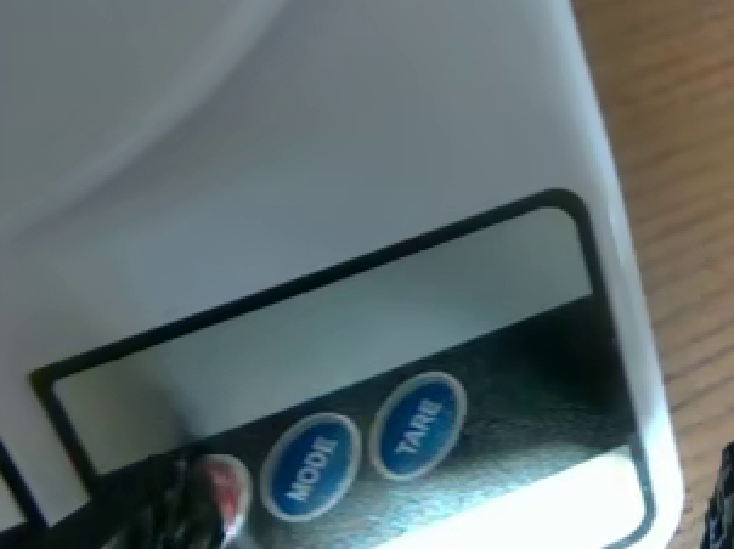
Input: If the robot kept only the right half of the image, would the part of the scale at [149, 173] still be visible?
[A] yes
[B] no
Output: [B] no
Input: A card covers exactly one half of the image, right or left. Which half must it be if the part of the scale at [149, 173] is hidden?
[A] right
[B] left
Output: [B] left
